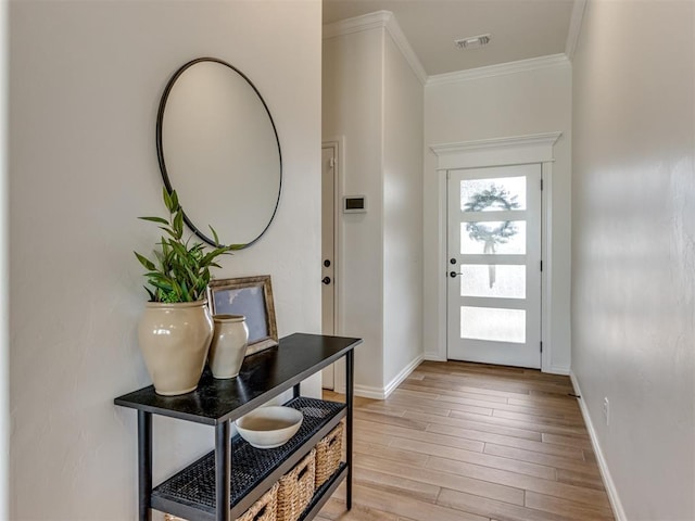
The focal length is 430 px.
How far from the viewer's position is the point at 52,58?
983 millimetres

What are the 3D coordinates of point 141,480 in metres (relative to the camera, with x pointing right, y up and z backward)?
(-0.58, -0.62, -1.21)

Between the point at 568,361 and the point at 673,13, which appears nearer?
the point at 673,13

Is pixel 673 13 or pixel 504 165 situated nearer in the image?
pixel 673 13

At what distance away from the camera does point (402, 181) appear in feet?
12.2

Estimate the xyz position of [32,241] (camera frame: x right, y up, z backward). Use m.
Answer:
(-0.70, 0.04, -0.94)

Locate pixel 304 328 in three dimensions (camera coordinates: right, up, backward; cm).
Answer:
(-21, -34, -212)

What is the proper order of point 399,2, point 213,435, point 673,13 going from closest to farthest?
1. point 673,13
2. point 213,435
3. point 399,2

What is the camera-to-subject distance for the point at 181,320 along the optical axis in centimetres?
113

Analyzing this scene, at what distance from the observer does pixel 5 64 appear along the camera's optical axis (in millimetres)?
894

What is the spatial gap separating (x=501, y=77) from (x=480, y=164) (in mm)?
836

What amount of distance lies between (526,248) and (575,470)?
7.34 feet

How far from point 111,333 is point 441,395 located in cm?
273

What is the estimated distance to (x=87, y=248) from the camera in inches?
42.1

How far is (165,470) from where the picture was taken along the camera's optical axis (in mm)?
1299

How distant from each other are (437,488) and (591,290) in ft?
4.98

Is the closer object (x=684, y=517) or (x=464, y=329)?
(x=684, y=517)

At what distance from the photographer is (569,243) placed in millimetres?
3873

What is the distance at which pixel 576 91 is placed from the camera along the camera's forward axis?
3.53m

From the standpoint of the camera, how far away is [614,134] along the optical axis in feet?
6.56

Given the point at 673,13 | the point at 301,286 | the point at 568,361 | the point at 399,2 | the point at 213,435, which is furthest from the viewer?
the point at 568,361

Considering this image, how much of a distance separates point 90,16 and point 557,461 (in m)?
2.75

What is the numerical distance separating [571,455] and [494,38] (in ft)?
10.3
